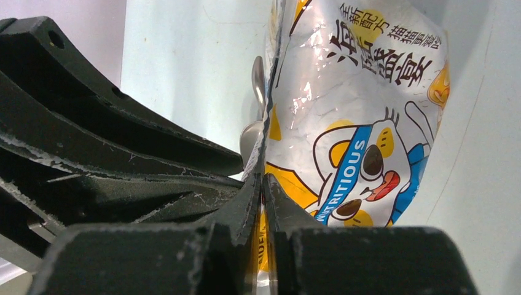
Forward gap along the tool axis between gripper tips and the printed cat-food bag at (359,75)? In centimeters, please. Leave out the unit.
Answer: 5.1
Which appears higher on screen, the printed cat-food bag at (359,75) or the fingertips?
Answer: the printed cat-food bag at (359,75)
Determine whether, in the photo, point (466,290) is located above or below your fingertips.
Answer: below
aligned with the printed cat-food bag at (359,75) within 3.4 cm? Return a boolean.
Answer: false
